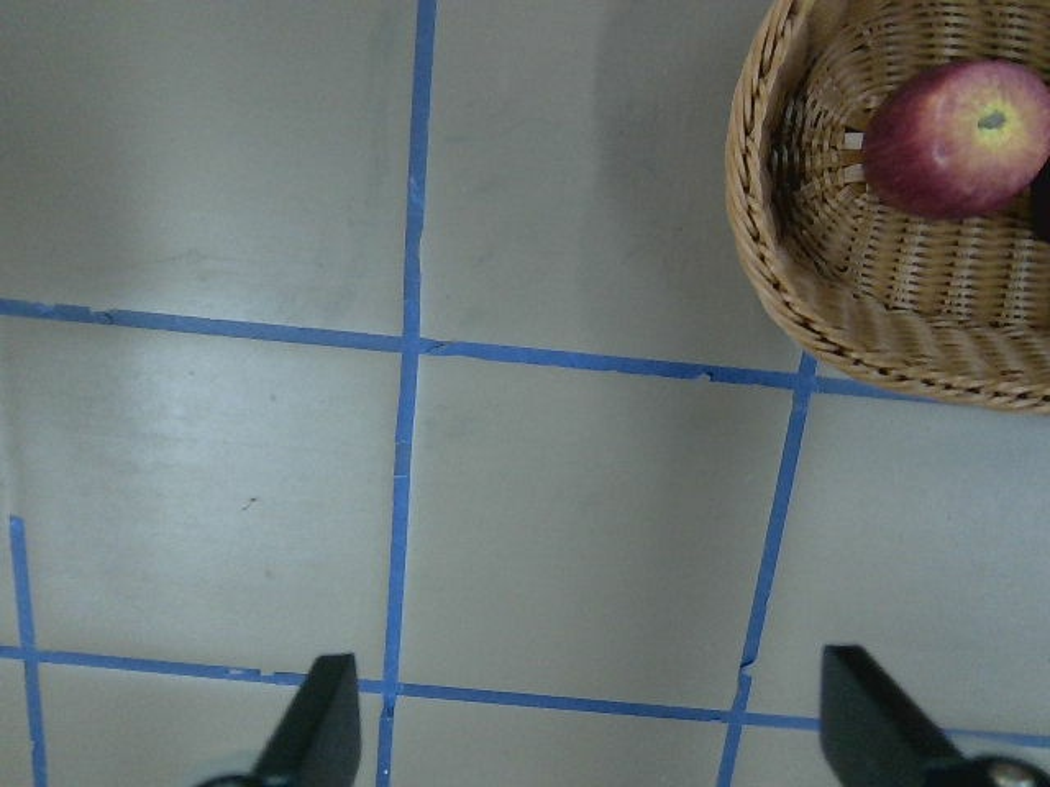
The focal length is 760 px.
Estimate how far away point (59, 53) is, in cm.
41.1
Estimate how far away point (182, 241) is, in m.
0.437
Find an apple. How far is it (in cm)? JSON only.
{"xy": [957, 143], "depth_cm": 34.8}
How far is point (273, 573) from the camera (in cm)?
49.2
